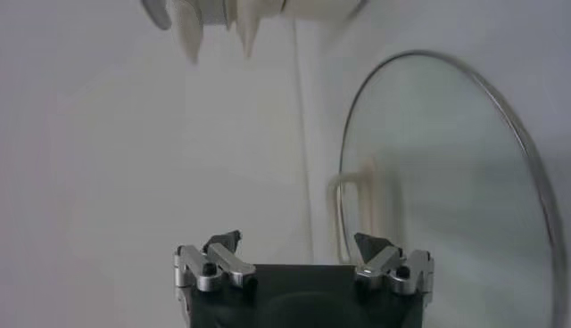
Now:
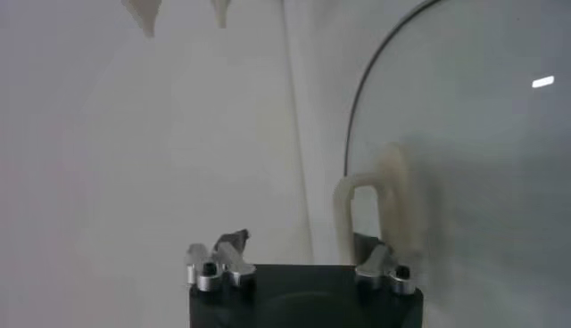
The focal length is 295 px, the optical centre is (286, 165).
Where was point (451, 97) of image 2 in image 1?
[413, 121]
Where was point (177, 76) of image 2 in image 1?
[199, 86]
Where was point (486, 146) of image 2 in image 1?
[433, 157]
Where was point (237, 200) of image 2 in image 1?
[247, 196]
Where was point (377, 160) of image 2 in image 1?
[365, 165]
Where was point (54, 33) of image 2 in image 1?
[95, 46]
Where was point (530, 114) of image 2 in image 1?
[455, 137]
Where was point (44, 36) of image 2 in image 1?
[86, 49]
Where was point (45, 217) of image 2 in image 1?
[81, 205]
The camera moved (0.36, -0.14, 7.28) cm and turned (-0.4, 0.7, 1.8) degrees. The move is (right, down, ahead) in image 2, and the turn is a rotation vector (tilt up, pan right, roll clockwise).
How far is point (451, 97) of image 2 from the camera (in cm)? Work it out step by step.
Same point in image 1: (413, 121)
Lens distortion: small
Corrected for the turn = (413, 121) rotated by (0.4, -0.7, -1.8) degrees = (407, 115)
Disparity in x = 407 - 451 = -44 px
Pixels from centre = 407 - 286 = 121 px
Depth = (focal length · move right - pixels from centre · move ahead) / disparity = (295 · 0.36 - 121 · 7.28) / (-44) = (106.2 - 880.88) / (-44) = -774.68 / (-44) = 17.6 cm
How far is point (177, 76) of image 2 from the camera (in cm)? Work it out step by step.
Same point in image 1: (199, 86)
Lens distortion: small
Corrected for the turn = (199, 86) rotated by (0.4, -0.7, -1.8) degrees = (192, 86)
Disparity in x = 192 - 177 = 15 px
Pixels from centre = 192 - 286 = -94 px
Depth = (focal length · move right - pixels from centre · move ahead) / disparity = (295 · 0.36 - (-94) · 7.28) / 15 = (106.2 - (-684.32)) / 15 = 790.52 / 15 = 52.7 cm
